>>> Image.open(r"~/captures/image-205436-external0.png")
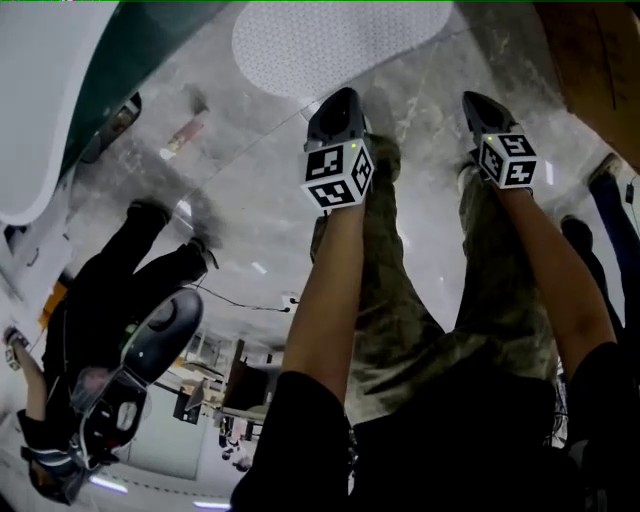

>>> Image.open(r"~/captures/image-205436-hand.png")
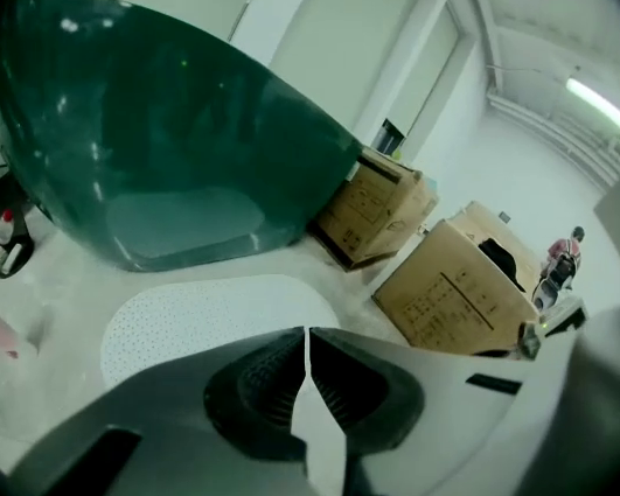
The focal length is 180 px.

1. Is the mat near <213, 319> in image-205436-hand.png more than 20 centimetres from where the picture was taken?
yes
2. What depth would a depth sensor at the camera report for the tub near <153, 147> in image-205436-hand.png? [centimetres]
21.5
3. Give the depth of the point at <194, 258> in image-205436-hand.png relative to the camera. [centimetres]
50.5
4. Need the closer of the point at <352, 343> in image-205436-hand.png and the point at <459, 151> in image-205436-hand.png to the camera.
point at <352, 343> in image-205436-hand.png
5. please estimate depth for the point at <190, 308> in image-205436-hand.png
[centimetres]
43.0
